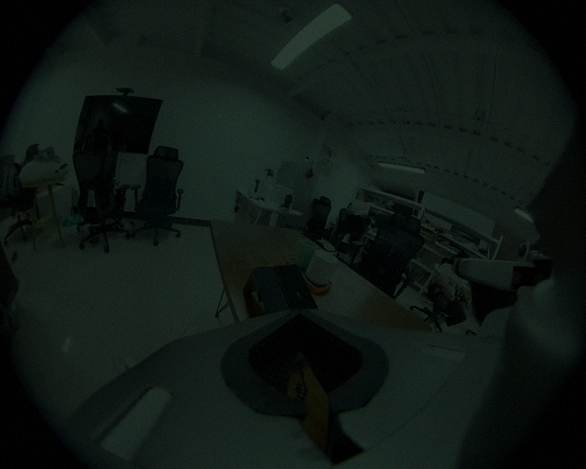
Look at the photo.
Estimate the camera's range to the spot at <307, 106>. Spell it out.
seventy-eight inches

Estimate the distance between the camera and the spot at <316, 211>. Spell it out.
one hundred six inches

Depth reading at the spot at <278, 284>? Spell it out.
eleven inches

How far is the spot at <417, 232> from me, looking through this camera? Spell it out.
forty inches

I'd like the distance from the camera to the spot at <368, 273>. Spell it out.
forty-seven inches

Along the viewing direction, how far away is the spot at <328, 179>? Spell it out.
one hundred five inches

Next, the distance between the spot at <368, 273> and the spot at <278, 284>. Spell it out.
forty-seven inches

